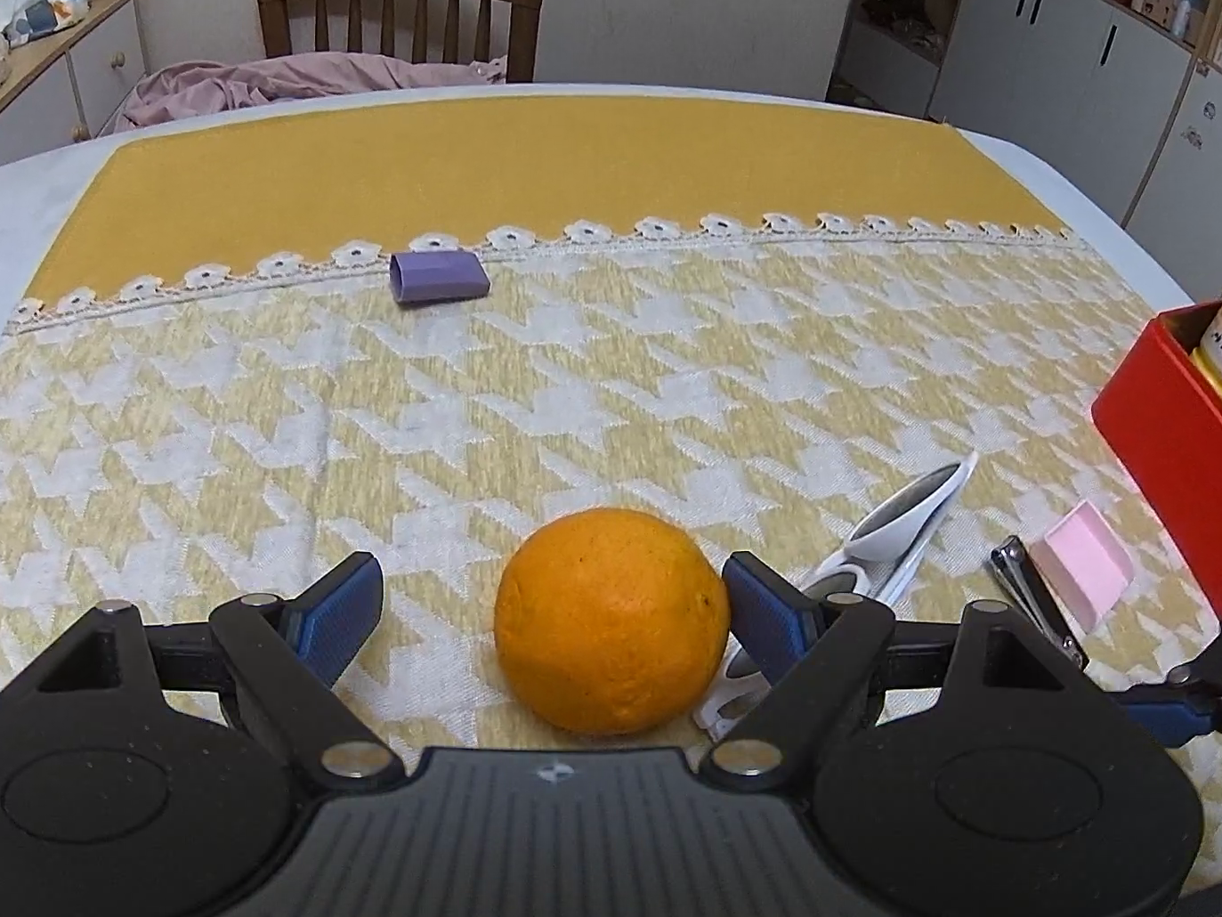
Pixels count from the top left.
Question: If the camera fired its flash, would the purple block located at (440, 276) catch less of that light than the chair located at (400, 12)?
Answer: no

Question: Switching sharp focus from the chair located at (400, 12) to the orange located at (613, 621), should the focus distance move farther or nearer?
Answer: nearer

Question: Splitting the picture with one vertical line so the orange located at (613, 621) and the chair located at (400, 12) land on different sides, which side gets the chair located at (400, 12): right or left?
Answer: left

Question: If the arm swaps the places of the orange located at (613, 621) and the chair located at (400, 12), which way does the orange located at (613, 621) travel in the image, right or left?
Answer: left

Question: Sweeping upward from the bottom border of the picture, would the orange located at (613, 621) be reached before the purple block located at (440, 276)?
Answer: yes

